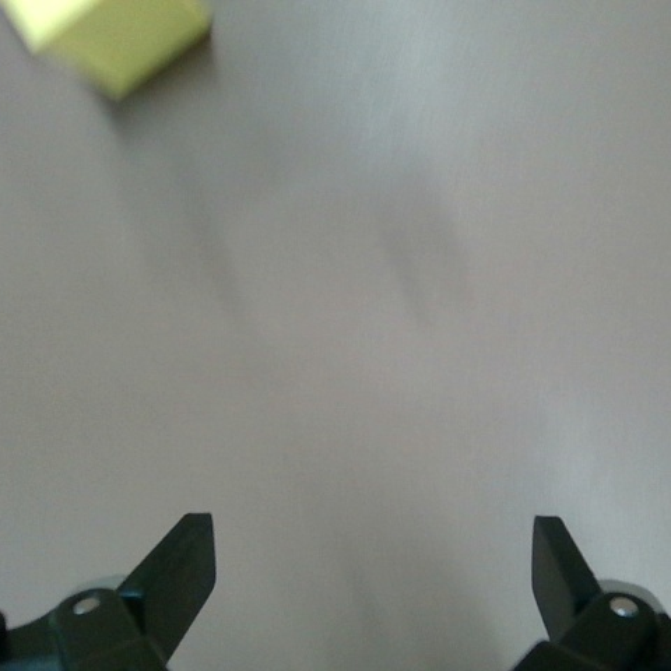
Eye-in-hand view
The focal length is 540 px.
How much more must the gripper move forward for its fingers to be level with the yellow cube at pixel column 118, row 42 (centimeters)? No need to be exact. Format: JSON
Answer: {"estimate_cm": 10}
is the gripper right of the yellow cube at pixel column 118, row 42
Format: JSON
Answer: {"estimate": true}
